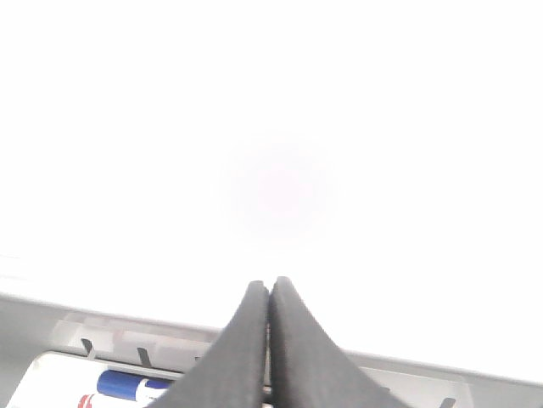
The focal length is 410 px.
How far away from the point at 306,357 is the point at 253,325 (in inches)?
0.60

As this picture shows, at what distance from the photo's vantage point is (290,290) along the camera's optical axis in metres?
0.103

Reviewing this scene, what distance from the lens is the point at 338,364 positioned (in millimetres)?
74

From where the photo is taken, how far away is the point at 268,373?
0.319 ft

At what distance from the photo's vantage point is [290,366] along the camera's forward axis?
7.3 centimetres

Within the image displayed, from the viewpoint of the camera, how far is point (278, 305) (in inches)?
3.75

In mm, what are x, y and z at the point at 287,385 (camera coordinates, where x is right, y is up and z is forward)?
(2, -31, 68)

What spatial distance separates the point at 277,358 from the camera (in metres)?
0.085

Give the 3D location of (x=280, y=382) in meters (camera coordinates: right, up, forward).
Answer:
(0.001, -0.034, 0.076)

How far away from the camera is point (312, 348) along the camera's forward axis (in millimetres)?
79

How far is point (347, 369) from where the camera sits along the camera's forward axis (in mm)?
72

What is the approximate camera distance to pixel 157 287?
0.663 feet

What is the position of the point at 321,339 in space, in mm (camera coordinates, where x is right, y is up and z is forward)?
(9, -28, 82)
